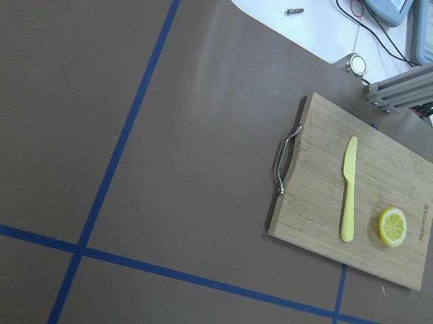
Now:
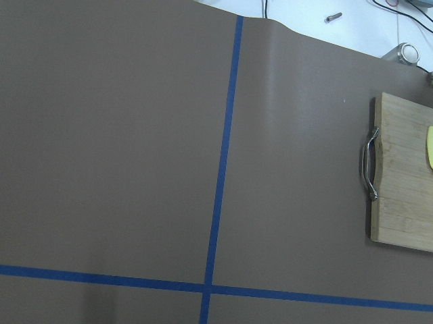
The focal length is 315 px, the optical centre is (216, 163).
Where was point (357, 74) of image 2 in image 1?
[295, 69]
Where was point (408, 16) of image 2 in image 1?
[369, 30]
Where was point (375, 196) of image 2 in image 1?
[281, 192]
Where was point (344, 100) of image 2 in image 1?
[274, 92]
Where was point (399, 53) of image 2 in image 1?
[348, 62]
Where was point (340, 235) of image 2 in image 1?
[237, 223]
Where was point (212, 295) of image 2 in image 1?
[83, 257]
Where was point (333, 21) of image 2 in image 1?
[293, 15]
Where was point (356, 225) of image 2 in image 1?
[256, 217]
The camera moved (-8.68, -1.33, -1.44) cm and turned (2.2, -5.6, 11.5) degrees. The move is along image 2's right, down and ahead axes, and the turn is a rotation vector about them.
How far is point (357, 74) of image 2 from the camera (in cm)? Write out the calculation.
Match in image 1: (295, 69)
Lens distortion: small
Corrected for the turn = (295, 69) rotated by (-2.2, 5.6, -11.5) degrees = (308, 63)
Parallax in x = 308 - 357 = -49 px
Pixels from centre = 308 - 216 = 92 px
Depth = (focal length * move right - pixels from centre * move ahead) / parallax = (315 * (-8.68) - 92 * (-1.44)) / (-49) = (-2734.2 - (-132.48)) / (-49) = -2601.72 / (-49) = 53.1 cm
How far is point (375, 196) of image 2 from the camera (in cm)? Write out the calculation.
Match in image 1: (281, 192)
Lens distortion: small
Corrected for the turn = (281, 192) rotated by (-2.2, 5.6, -11.5) degrees = (320, 188)
Parallax in x = 320 - 375 = -55 px
Pixels from centre = 320 - 216 = 104 px
Depth = (focal length * move right - pixels from centre * move ahead) / parallax = (315 * (-8.68) - 104 * (-1.44)) / (-55) = (-2734.2 - (-149.76)) / (-55) = -2584.44 / (-55) = 47.0 cm
